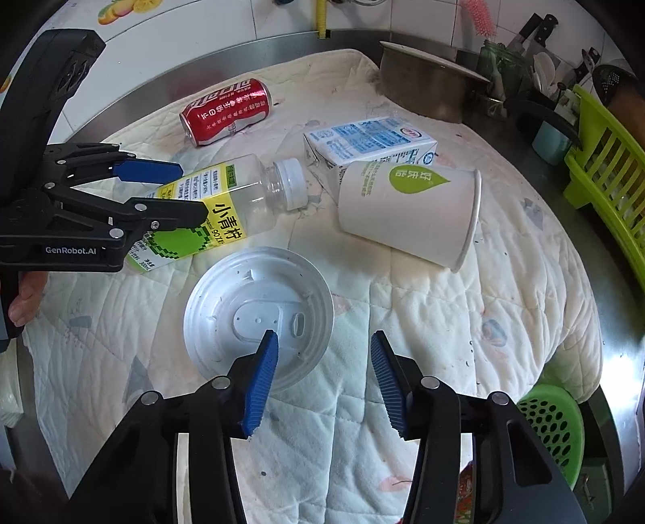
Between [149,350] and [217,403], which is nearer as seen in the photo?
[217,403]

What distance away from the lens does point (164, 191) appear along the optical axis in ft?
0.488

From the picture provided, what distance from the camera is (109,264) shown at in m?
0.080

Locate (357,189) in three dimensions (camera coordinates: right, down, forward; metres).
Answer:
(0.022, -0.052, 0.144)

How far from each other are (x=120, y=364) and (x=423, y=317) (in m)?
0.235

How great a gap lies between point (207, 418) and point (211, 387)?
0.049ft

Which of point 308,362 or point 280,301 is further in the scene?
point 280,301

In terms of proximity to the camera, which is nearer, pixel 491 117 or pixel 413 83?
pixel 413 83

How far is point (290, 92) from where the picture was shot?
0.332m

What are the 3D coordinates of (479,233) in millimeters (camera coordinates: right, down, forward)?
(141, -36, 186)

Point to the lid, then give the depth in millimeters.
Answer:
[257,317], 157 millimeters

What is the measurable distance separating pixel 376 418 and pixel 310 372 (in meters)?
0.049

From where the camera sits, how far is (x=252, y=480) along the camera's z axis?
10.7 centimetres

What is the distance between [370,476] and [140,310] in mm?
207

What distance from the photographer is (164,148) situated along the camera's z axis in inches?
11.00

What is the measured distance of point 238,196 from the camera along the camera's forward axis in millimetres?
151

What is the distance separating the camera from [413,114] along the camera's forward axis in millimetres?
296

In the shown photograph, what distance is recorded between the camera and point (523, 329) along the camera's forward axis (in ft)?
0.462
